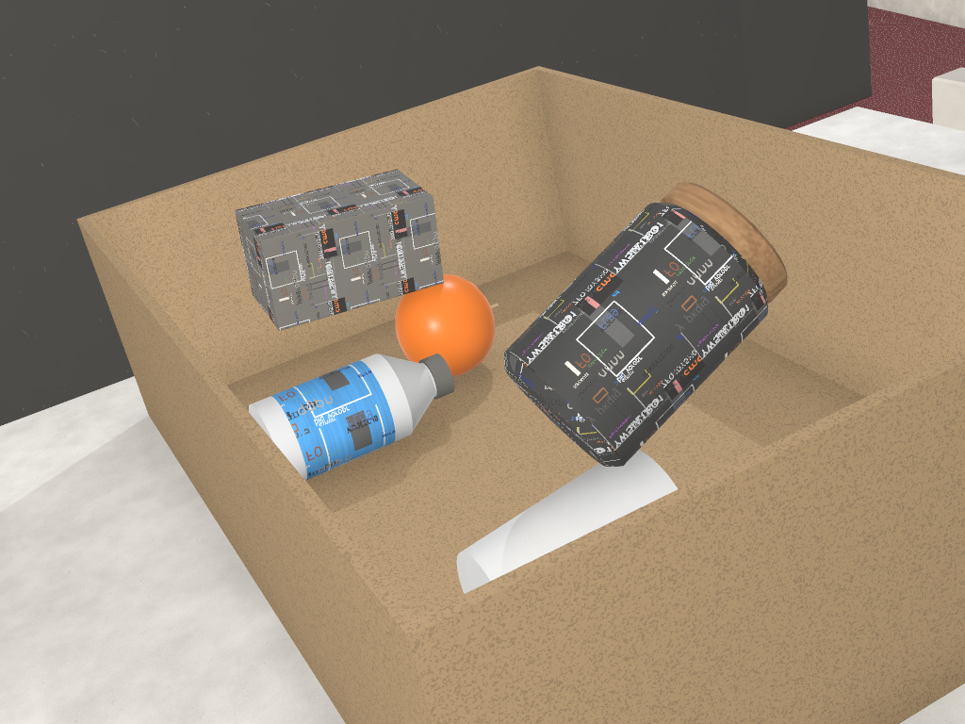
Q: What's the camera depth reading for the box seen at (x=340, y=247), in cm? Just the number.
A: 84.7
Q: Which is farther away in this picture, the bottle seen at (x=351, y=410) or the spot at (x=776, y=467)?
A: bottle seen at (x=351, y=410)
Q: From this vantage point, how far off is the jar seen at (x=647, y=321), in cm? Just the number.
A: 57.9
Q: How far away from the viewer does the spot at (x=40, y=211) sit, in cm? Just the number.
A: 117.0
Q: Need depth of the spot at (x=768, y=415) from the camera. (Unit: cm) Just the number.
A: 79.6
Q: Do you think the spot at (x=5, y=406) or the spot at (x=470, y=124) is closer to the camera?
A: spot at (x=470, y=124)
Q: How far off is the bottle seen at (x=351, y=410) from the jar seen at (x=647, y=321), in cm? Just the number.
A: 29.1
